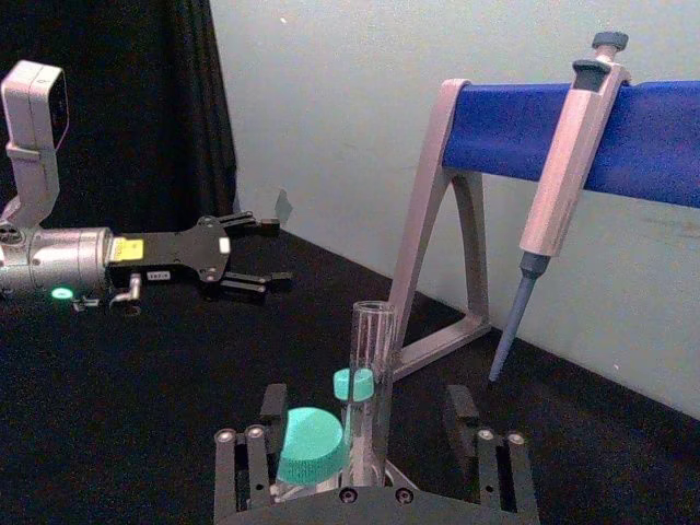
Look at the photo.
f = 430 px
I'm trying to tell which is farther from the camera, pixel (191, 446) or pixel (153, 109). Answer in JSON.
=> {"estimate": "pixel (153, 109)"}
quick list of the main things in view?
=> robot arm with gripper, pipette on a stand, clear glass tube, teal-capped containers, black curtain
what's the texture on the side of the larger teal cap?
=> It has fine vertical ridges around its side.
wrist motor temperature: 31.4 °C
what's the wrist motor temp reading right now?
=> 31.4 °C
Give the depth of pixel (562, 57) relative to the camera. [centimetres] Answer in JSON.
=> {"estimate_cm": 38.7}
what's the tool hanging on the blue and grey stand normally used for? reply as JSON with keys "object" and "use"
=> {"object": "pipette", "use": "measuring and transferring small volumes of liquid"}
What's the distance from my viewpoint to the teal-capped white vial at (308, 443) (centimetres)? Answer in JSON.
=> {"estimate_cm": 18.5}
